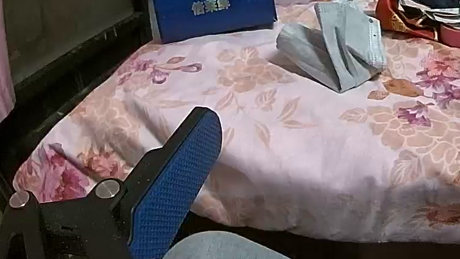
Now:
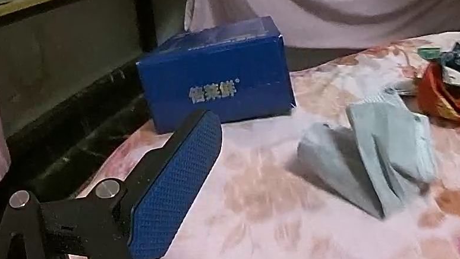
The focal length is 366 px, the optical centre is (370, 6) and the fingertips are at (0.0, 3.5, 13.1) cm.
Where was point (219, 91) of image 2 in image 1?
[216, 5]
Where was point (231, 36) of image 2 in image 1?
out of view
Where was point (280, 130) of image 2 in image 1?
[264, 36]
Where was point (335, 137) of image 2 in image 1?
[306, 31]
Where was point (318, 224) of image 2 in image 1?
[289, 92]
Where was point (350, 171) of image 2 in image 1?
[316, 55]
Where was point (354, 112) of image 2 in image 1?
[321, 9]
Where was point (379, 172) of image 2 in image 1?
[338, 54]
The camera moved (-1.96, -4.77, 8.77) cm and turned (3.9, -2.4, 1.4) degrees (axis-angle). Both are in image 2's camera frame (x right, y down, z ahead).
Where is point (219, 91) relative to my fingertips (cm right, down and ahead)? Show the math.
In image 1: (216, 5)
Lens distortion: too large to triangulate
Depth by eye ≈ 30.9 cm
Right of the camera ≈ -13.8 cm
Down from the camera ≈ 7.8 cm
Offset = (right, down, depth) − fingertips = (-13.8, 7.8, 30.9) − (0.0, 3.5, 13.1) = (-13.8, 4.3, 17.8) cm
Would closing now pinch that exact spot? no
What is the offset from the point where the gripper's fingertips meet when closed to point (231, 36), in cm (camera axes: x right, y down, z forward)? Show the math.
In image 1: out of view, so can't triangulate
Depth by eye ≈ 35.1 cm
Right of the camera ≈ -14.1 cm
Down from the camera ≈ 3.1 cm
Offset = (right, down, depth) − fingertips = (-14.1, 3.1, 35.1) − (0.0, 3.5, 13.1) = (-14.1, -0.4, 22.0) cm
Would closing now pinch that exact spot? no
